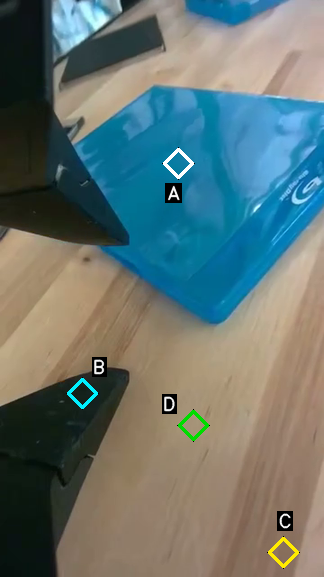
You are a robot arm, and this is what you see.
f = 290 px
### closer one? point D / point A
Point D.

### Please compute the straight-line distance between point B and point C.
About 2.6 inches.

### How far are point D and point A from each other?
About 4.9 inches.

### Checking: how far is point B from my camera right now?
About 3.4 inches.

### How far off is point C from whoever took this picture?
About 2.8 inches.

